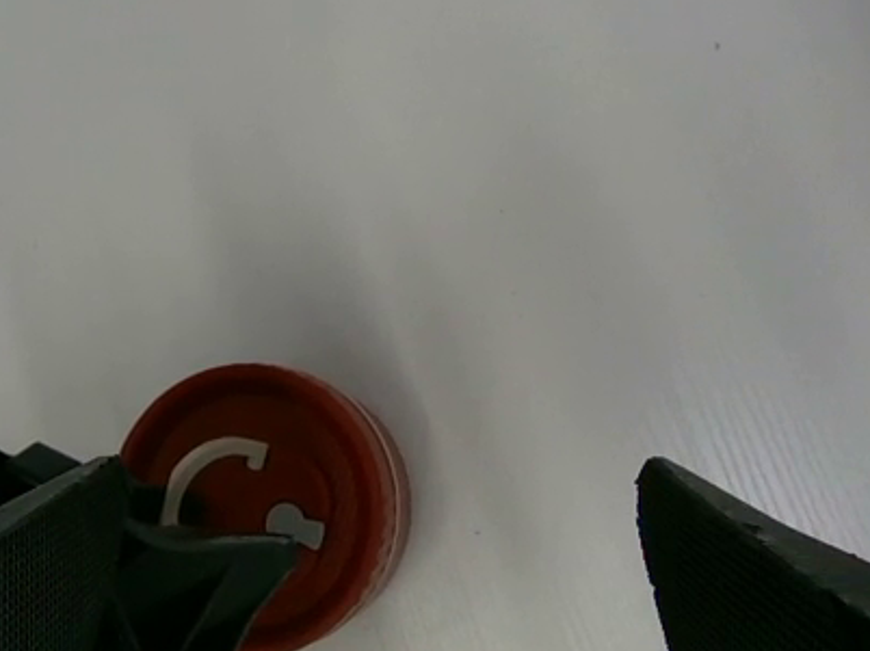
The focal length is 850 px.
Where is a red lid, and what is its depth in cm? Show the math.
Position in the image: (273, 453)
Opposite edges: (210, 370), (353, 613)
Size in the image = sqrt((353 - 210)^2 + (613 - 370)^2) = 282 px
Real size: about 11.0 cm
Depth = focal length * real size / size in the image = 850 * 11.0 / 282 = 33.2 cm
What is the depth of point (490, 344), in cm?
38.5
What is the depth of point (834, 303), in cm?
35.7
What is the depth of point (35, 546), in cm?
11.9
